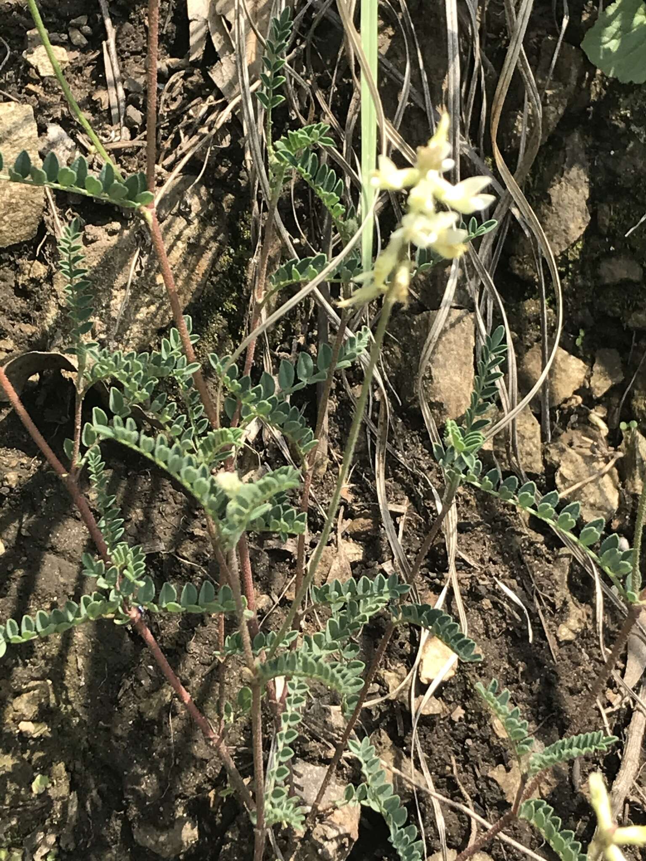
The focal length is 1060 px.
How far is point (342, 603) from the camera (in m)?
0.328
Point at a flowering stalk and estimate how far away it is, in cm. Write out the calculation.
Location: (424, 211)
Opposite edges: (369, 300), (448, 114)
Size in pixels = sqrt((448 - 369)^2 + (300 - 114)^2) = 202 px
Real size: about 4.3 cm
Depth = focal length * real size / size in pixels = 1060 * 4.3 / 202 = 22.6 cm
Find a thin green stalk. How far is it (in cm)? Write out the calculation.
Location: (342, 472)
Opposite edges: (270, 658), (391, 286)
Size in pixels = sqrt((391 - 270)^2 + (658 - 286)^2) = 391 px
Real size: about 9.1 cm
Depth = focal length * real size / size in pixels = 1060 * 9.1 / 391 = 24.7 cm
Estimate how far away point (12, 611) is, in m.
0.375
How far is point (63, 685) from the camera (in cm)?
37.7
